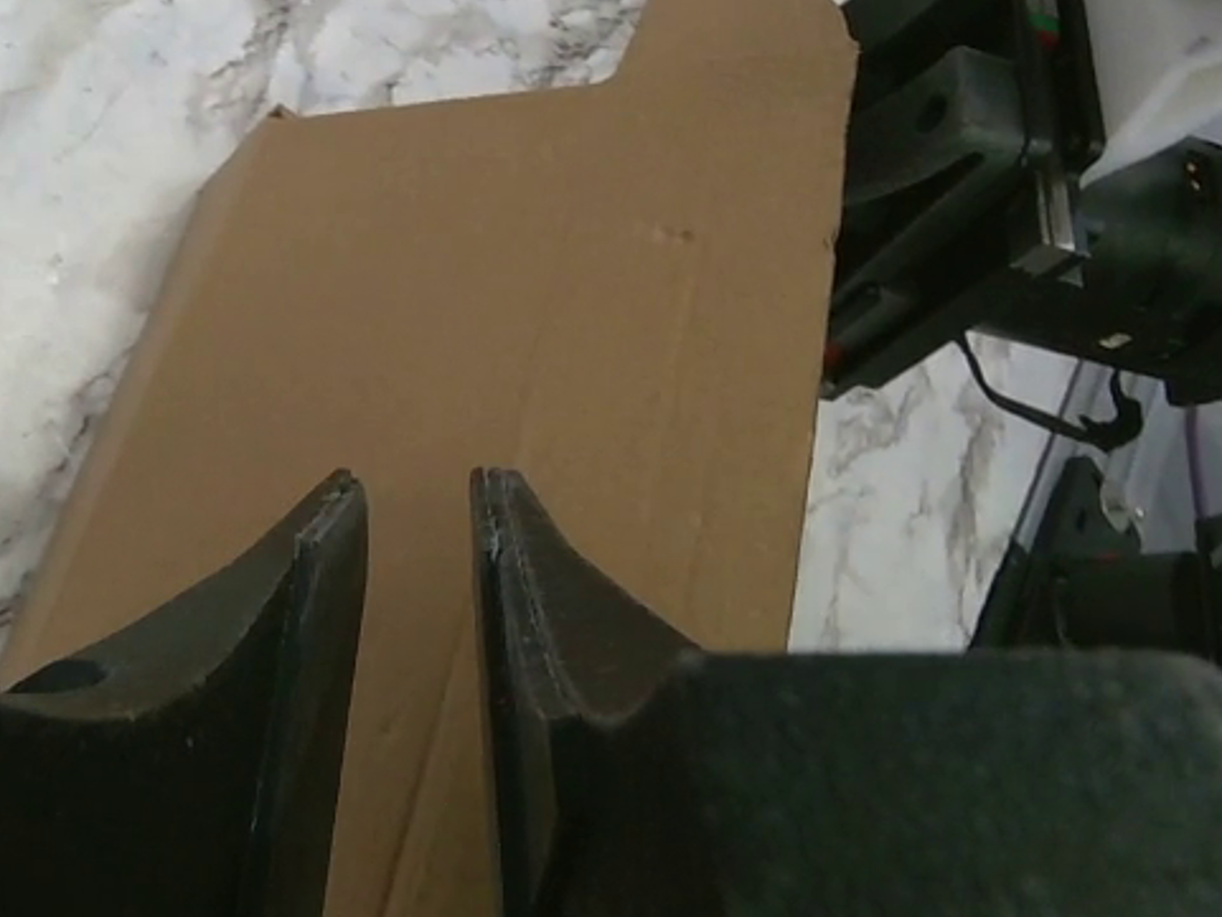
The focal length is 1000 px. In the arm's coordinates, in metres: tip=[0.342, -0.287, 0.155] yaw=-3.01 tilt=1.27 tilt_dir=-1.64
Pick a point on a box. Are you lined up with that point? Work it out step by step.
Box: pixel (567, 285)
Where the gripper would land if lowered vertically: (144, 590)
Gap right in the image ≈ 0.032 m
Gap up in the image ≈ 0.042 m
Image right, in the arm's axes = (cos(yaw), sin(yaw)) = (cos(-3.01), sin(-3.01)) = (-0.991, -0.131)
Image up, in the arm's axes = (-sin(yaw), cos(yaw)) = (0.131, -0.991)
Move = gap right × image right + gap up × image up = 0.032 × (-0.991, -0.131) + 0.042 × (0.131, -0.991) = (-0.026, -0.046) m
Goal = tip + move = (0.342, -0.287) + (-0.026, -0.046) = (0.316, -0.333) m
Length of the move = √((-0.026)² + (-0.046)²) = 0.053 m
Lined up (within 0.02 m)? 0.053 ≥ 0.02, so no
